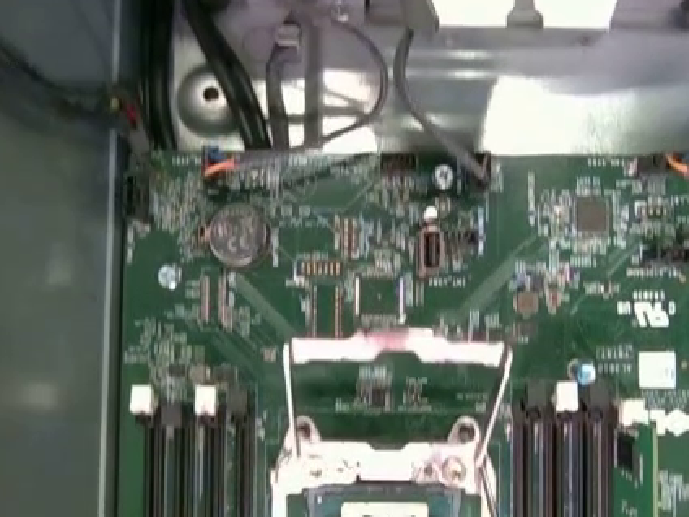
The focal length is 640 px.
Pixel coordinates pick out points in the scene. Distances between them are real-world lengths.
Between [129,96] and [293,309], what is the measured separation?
0.280ft

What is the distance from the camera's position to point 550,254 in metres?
0.222

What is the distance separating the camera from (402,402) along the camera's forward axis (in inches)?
8.60

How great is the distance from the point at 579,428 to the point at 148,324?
150 millimetres

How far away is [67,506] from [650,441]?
0.569 ft

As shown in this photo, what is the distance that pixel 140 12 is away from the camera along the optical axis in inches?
9.47

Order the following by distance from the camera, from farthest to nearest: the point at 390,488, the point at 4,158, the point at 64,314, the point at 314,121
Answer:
the point at 314,121 > the point at 390,488 > the point at 64,314 > the point at 4,158

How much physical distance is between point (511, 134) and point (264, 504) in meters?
0.159

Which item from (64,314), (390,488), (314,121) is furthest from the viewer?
(314,121)

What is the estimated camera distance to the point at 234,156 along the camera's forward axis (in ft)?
0.737

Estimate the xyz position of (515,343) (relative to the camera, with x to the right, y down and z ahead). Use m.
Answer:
(0.059, 0.029, 0.219)

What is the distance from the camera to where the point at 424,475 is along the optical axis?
21.0 cm

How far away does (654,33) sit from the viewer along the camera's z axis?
242mm

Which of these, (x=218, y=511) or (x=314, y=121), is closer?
(x=218, y=511)

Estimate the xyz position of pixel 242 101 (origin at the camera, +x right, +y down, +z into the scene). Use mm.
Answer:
(-37, -57, 238)

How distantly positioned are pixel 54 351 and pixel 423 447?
11.8cm

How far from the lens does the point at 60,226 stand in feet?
0.605

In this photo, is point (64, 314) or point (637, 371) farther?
point (637, 371)

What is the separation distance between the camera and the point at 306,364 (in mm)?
219

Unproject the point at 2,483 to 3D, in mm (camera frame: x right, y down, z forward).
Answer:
(-81, 54, 152)

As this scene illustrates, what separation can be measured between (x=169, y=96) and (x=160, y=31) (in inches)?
0.98

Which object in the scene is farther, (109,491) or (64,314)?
(109,491)

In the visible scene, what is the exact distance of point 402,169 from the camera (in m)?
0.223
